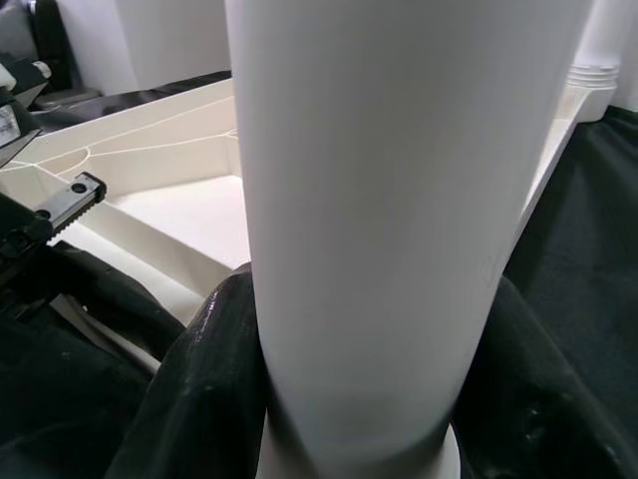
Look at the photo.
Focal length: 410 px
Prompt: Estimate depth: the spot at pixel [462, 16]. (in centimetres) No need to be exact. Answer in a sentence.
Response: The spot at pixel [462, 16] lies at roughly 4 cm from the camera.

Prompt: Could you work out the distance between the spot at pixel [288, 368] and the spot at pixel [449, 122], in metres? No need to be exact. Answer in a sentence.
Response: The Euclidean distance from the spot at pixel [288, 368] to the spot at pixel [449, 122] measures 0.04 m.

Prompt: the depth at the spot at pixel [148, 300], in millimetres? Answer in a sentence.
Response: Along the camera's viewing axis, the spot at pixel [148, 300] is 147 mm out.

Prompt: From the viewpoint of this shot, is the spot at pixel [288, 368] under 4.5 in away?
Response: Yes

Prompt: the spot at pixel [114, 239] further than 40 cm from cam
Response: No

